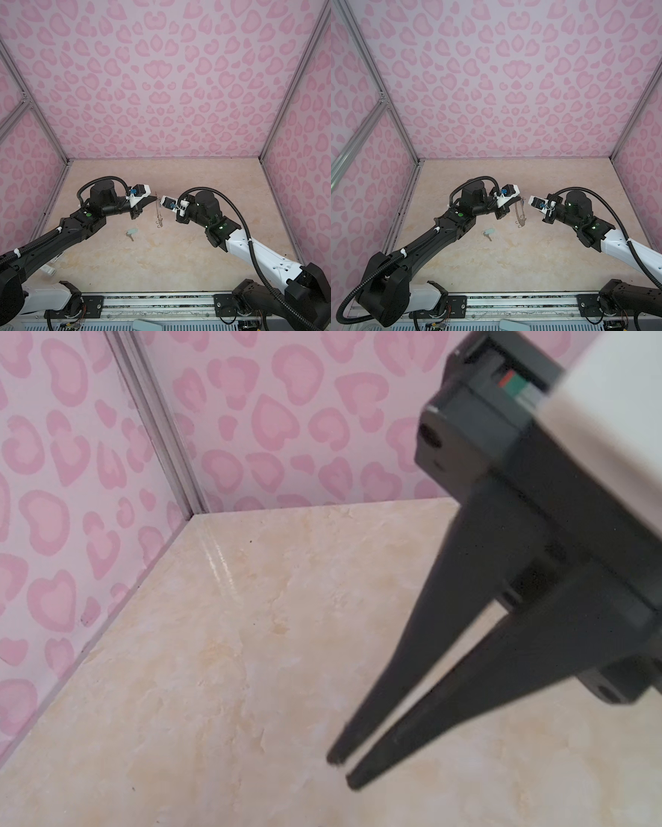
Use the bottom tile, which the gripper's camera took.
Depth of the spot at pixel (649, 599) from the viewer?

11.3 centimeters

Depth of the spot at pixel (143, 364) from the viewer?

71.9 centimeters

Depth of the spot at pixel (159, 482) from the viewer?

78.6 centimeters

